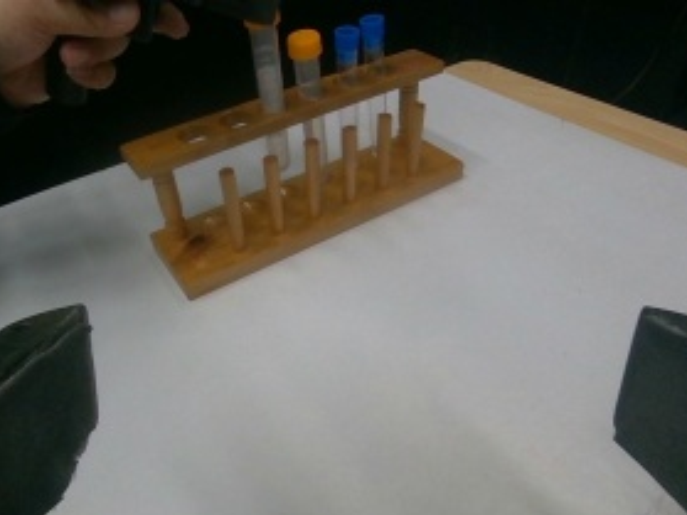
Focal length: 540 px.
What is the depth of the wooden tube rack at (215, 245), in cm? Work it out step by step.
Real size ≈ 19.9 cm
Edges: (165, 218), (423, 128)
Apparent size = √((423 - 165)² + (218 - 128)²) = 273 px
Depth = focal length × real size / apparent size = 540 × 19.9 / 273 = 39.4 cm
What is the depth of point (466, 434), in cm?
26.4
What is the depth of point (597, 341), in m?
0.30
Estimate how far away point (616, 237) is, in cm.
36.2
